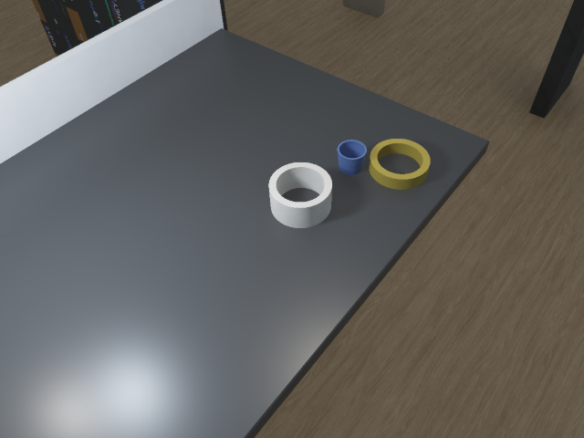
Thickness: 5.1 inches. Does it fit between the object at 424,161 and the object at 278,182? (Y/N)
N.
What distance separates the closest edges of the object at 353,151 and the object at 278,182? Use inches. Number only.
1.9
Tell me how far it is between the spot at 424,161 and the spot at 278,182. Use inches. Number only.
9.8
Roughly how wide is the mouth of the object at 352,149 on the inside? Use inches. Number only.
1.7
